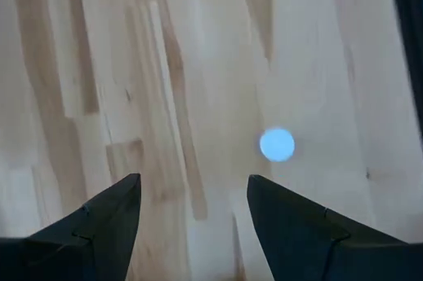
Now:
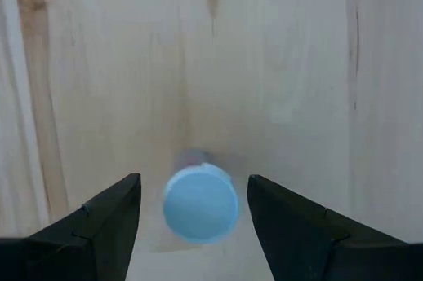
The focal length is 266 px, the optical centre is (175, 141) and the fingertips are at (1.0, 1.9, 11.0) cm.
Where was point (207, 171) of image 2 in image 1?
[281, 135]
